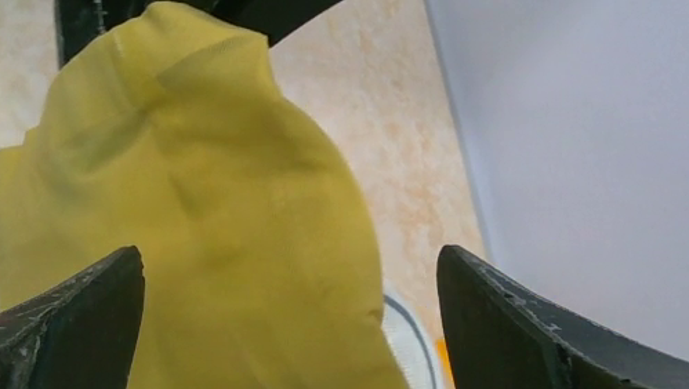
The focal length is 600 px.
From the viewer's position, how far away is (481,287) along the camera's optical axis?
118mm

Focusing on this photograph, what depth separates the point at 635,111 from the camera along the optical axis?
0.653 meters

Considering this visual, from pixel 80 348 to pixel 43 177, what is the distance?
0.092 m

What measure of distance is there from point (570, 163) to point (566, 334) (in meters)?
0.658

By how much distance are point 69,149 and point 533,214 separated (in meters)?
0.654

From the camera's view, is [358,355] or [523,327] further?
[358,355]

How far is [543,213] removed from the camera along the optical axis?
73.1cm

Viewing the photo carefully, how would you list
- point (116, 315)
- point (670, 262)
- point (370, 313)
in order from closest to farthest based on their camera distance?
point (116, 315), point (370, 313), point (670, 262)

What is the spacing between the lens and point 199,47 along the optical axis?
5.83 inches

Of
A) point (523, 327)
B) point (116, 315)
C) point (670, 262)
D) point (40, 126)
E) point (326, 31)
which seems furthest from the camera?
point (326, 31)

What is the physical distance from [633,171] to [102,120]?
618mm

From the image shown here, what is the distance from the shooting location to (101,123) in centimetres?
15.9

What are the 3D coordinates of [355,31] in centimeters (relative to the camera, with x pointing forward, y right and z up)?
(76.1, 1.3, 20.9)

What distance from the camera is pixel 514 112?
773 millimetres

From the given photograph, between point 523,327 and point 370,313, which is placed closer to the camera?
point 523,327

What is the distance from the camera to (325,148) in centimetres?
15.2

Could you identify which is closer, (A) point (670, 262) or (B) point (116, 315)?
(B) point (116, 315)

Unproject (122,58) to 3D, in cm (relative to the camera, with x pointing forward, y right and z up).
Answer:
(15.0, -5.8, 3.5)

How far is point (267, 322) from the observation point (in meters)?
0.154

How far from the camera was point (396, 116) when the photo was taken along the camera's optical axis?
750 mm

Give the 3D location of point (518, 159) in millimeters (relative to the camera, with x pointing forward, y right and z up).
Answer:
(763, 217, 45)

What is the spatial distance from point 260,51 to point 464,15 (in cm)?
75.3

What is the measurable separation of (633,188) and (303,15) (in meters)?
0.579
